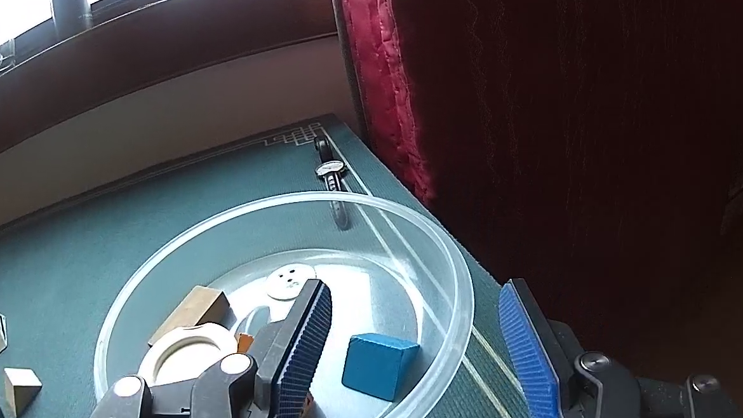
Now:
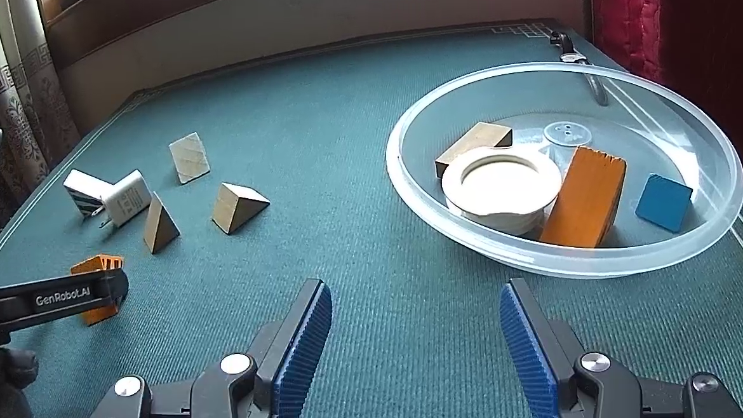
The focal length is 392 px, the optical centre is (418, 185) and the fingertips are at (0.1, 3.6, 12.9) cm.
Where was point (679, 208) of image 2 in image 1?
[391, 369]
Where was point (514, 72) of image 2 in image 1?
[242, 213]
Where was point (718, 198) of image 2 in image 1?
[443, 335]
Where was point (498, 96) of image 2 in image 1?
[230, 242]
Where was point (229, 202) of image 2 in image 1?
[10, 388]
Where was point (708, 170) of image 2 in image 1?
[432, 304]
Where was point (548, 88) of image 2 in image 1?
[283, 223]
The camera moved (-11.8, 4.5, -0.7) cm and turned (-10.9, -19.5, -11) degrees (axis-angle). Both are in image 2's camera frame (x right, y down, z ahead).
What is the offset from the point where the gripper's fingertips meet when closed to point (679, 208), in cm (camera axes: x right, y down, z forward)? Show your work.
Match in image 1: (391, 369)
Lens distortion: too large to triangulate
Depth ≈ 19.3 cm
Right of the camera ≈ 15.3 cm
Down from the camera ≈ 1.3 cm
From the fingertips = (right, down, depth) - fingertips = (15.3, 1.3, 19.3) - (0.1, 3.6, 12.9) = (15.2, -2.3, 6.4) cm
Would closing now pinch that exact spot? no
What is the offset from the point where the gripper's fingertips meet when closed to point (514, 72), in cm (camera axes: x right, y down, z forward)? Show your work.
Match in image 1: (242, 213)
Lens distortion: too large to triangulate
Depth ≈ 31.5 cm
Right of the camera ≈ 8.1 cm
Down from the camera ≈ -9.6 cm
From the fingertips = (right, down, depth) - fingertips = (8.1, -9.6, 31.5) - (0.1, 3.6, 12.9) = (8.0, -13.2, 18.6) cm
Would closing now pinch that exact spot? no
